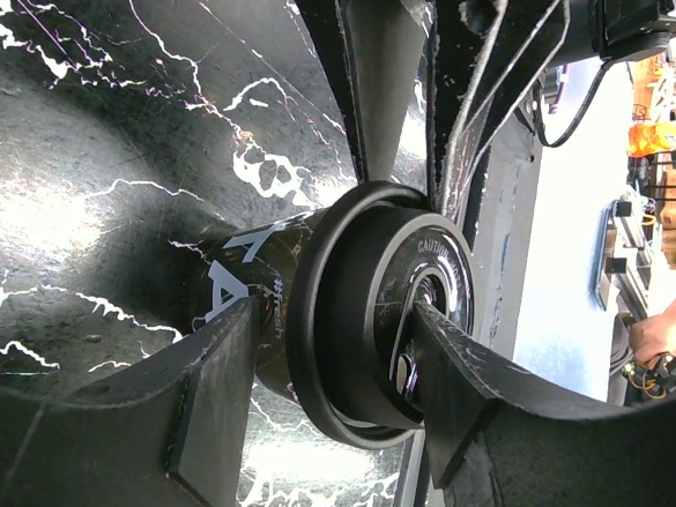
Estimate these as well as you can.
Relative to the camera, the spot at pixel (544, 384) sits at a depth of 8.1 cm.
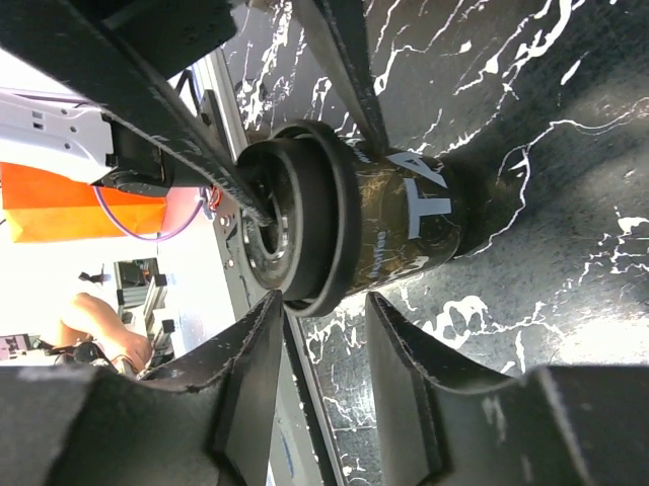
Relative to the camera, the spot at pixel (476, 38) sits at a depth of 20.1 cm.
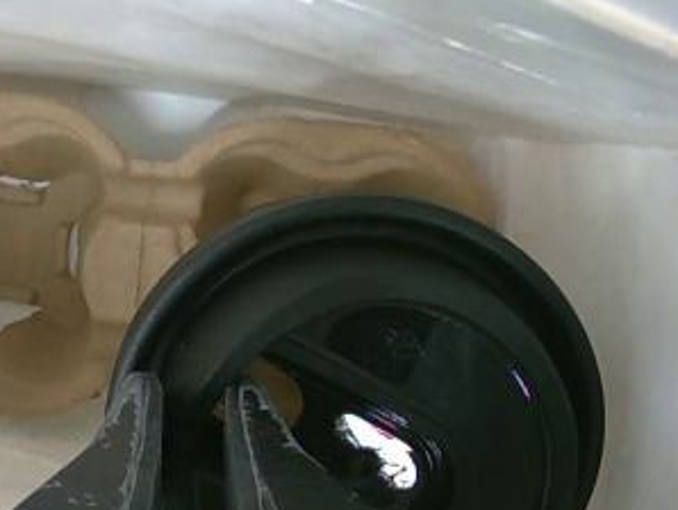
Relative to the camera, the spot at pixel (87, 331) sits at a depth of 25.4 cm.
